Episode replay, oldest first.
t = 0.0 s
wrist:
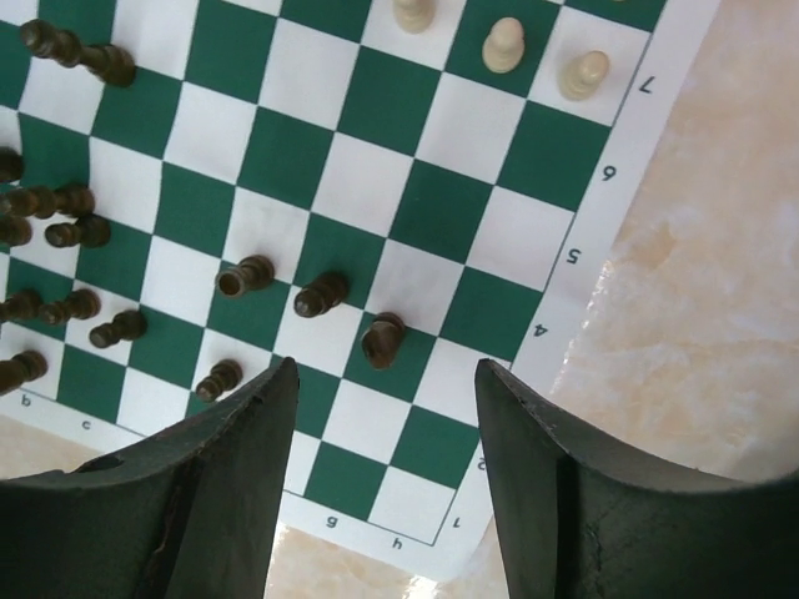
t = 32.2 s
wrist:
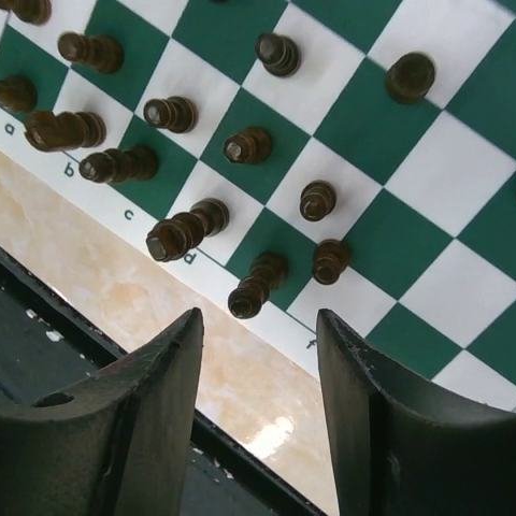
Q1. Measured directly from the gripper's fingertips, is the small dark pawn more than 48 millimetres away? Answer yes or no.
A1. Yes

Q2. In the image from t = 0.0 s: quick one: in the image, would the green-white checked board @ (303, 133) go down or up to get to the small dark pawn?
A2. Down

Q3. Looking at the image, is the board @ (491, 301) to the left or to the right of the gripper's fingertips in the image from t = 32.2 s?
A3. Right

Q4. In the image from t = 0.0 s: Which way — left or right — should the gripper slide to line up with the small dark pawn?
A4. Left

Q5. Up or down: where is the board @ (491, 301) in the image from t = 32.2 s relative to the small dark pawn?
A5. Down

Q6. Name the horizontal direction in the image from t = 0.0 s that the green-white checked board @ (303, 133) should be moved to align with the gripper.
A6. Right

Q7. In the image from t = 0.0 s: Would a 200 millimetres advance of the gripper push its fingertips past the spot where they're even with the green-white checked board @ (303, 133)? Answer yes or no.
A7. Yes

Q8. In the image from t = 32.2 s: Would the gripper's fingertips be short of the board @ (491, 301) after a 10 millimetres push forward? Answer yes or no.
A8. Yes

